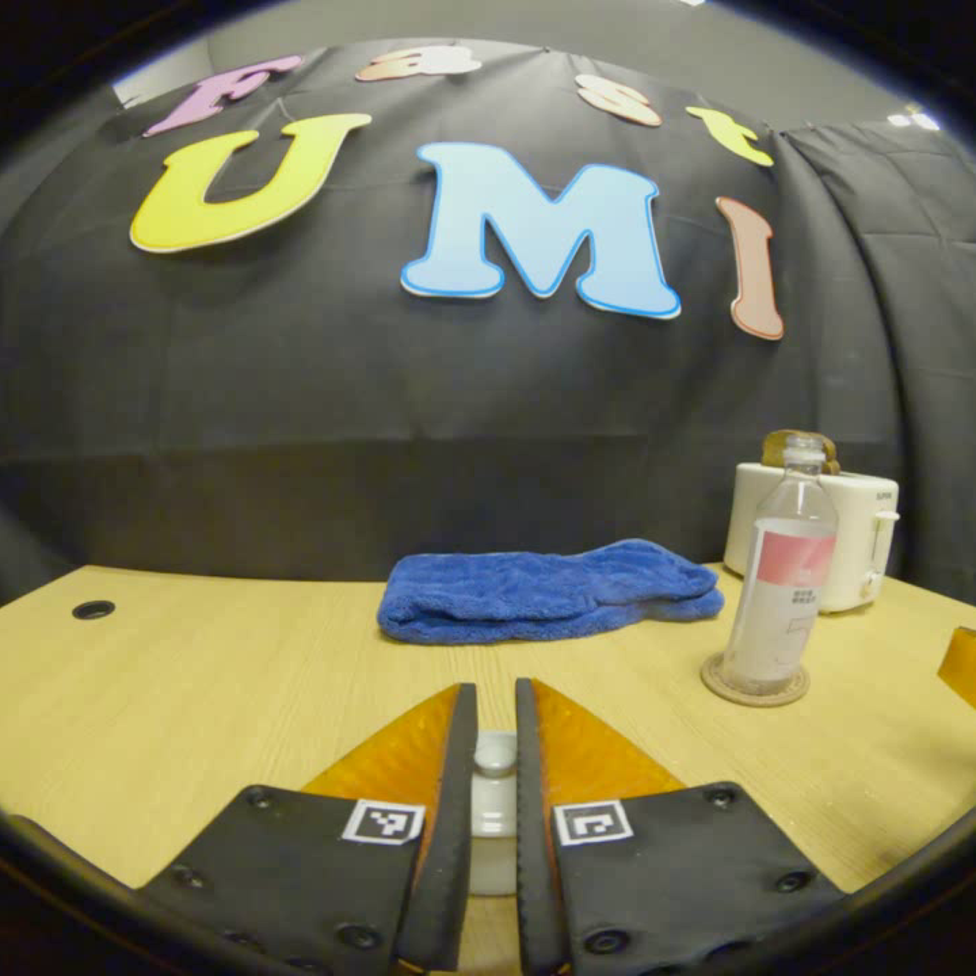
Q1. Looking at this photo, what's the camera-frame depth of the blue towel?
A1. 400 millimetres.

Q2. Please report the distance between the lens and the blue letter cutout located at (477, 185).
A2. 440 millimetres.

